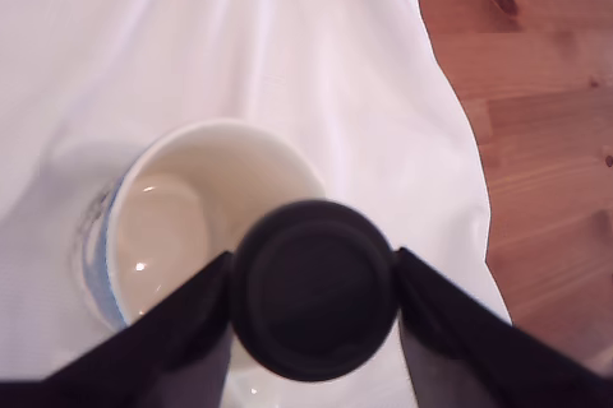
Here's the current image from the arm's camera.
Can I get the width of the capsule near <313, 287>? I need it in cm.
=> 3.1 centimetres
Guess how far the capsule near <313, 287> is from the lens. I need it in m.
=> 0.107 metres
